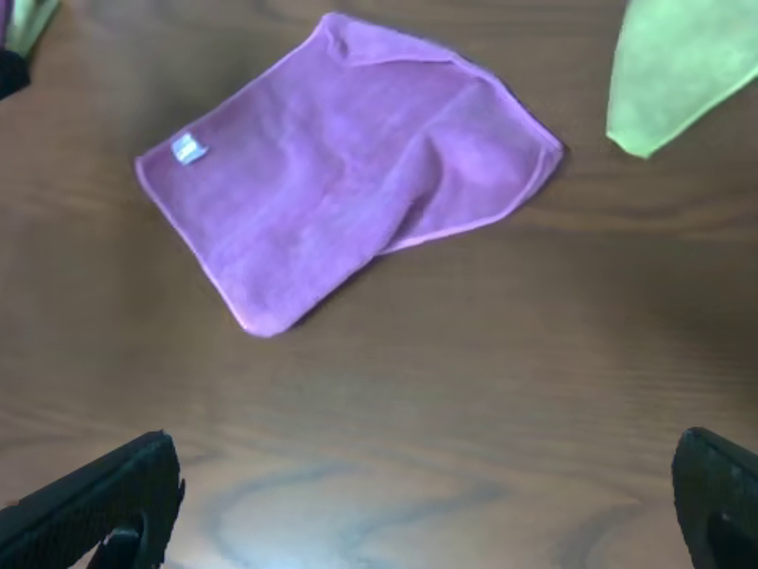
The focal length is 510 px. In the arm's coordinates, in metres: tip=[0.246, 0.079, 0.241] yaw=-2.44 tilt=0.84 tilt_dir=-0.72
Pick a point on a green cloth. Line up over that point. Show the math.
Green cloth: at (698, 45)
Spot straight below the gripper: (484, 489)
Gap right in the image ≈ 0.179 m
Gap up in the image ≈ 0.316 m
Image right, in the arm's axes = (cos(yaw), sin(yaw)) = (cos(-2.44), sin(-2.44)) = (-0.764, -0.645)
Image up, in the arm's axes = (-sin(yaw), cos(yaw)) = (0.645, -0.764)
Move = gap right × image right + gap up × image up = 0.179 × (-0.764, -0.645) + 0.316 × (0.645, -0.764) = (0.067, -0.357) m
Target = tip + move = (0.246, 0.079) + (0.067, -0.357) = (0.313, -0.278) m
Length of the move = √(0.067² + (-0.357)²) = 0.363 m
Already lined up (within 0.02 m)? 0.363 ≥ 0.02, so no
